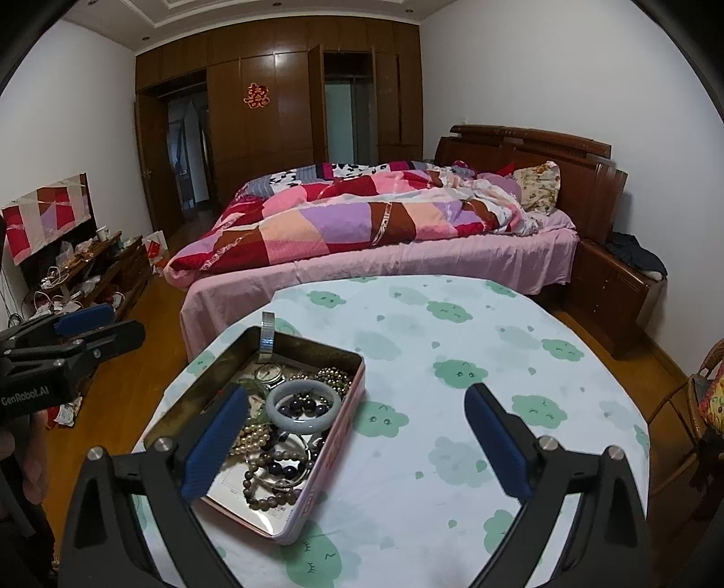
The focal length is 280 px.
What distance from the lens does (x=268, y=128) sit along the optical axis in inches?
99.87

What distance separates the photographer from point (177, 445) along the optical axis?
0.064 meters

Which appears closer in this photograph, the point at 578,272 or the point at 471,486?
the point at 471,486

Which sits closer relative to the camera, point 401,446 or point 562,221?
point 401,446

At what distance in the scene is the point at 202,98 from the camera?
2.769 m

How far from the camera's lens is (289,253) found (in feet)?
2.921

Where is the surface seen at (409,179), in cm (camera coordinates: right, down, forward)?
(29.2, -66.5, 130.0)

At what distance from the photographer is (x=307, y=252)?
906 mm

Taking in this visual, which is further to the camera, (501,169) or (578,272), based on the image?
(501,169)

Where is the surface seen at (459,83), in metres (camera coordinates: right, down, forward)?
(1.112, -2.358, 2.027)

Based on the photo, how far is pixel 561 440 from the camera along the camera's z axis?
200mm

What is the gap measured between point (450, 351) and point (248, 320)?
0.947 ft

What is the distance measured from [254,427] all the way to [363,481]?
4.35 inches

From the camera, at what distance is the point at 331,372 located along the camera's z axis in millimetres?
290

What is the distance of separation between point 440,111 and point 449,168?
4.128 ft

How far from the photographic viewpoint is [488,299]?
408 mm

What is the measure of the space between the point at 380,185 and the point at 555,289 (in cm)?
117.1
